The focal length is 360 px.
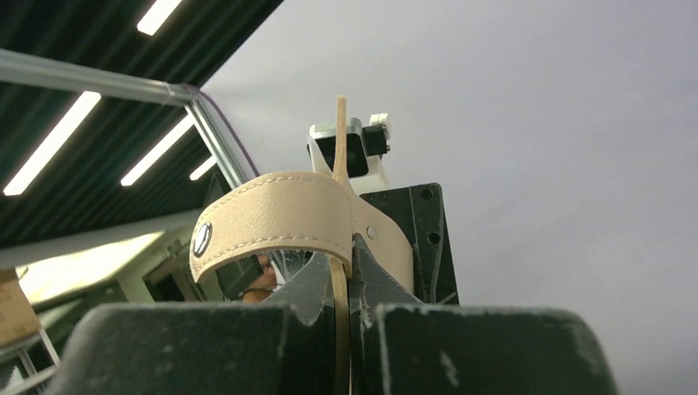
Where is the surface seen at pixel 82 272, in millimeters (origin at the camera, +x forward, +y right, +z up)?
(4242, -3182, -891)

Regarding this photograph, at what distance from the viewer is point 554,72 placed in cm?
55.2

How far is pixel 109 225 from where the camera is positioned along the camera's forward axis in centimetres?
399.0

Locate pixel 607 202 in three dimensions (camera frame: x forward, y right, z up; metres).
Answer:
(0.549, 0.406, -0.006)

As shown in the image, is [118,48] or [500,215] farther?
[118,48]

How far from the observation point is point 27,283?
3.68 meters

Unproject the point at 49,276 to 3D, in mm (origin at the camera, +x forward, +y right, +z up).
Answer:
(3830, -3231, -849)

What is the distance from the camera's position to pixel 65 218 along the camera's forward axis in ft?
11.06

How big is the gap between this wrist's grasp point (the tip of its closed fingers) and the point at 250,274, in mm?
553

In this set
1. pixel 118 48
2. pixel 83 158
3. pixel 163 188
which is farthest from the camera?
pixel 163 188

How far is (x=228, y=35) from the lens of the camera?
242.6 centimetres

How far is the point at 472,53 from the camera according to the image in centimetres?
59.2

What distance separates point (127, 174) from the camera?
3319 millimetres

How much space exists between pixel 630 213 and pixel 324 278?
62.6 cm

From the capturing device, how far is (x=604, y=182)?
546 millimetres

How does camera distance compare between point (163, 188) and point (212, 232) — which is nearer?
point (212, 232)

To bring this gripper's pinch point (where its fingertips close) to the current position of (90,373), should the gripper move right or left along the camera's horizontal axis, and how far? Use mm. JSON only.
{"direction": "left", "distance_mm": 21}

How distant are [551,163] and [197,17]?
226.5cm

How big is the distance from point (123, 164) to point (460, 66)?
3371mm

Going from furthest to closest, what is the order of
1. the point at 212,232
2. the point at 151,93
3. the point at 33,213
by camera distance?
the point at 33,213 > the point at 151,93 > the point at 212,232

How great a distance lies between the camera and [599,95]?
0.53 metres

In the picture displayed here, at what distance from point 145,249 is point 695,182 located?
549.5 cm

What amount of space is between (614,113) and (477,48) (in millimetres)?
229

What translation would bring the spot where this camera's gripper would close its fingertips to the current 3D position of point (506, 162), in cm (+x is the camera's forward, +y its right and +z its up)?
(44.6, 26.9, 7.8)

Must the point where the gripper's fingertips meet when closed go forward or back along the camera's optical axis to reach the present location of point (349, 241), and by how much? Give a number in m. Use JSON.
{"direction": "back", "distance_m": 0.040}

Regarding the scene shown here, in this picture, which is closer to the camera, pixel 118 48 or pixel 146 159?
pixel 118 48

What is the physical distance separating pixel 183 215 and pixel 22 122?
9.257 ft
